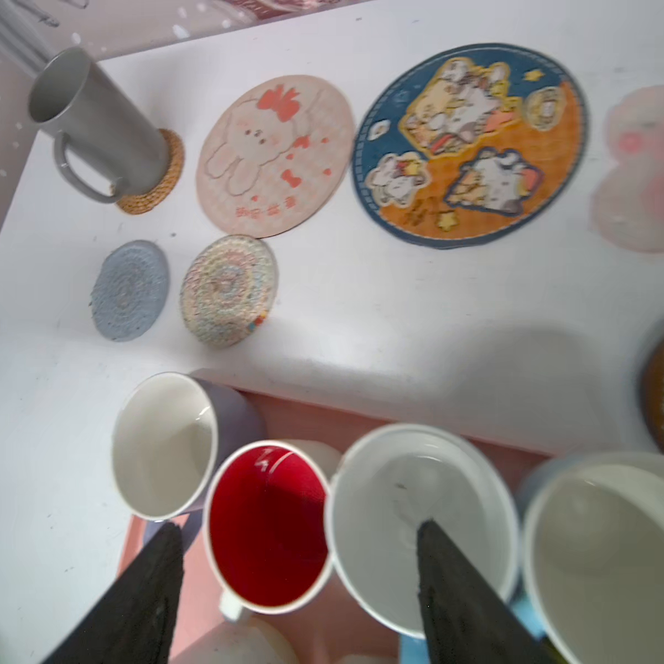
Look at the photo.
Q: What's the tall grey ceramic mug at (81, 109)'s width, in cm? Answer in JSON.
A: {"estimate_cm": 9.4}
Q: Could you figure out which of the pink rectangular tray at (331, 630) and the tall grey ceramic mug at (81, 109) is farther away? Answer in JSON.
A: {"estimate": "tall grey ceramic mug"}
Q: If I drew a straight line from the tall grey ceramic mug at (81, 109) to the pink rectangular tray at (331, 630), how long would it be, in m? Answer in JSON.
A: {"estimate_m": 0.446}
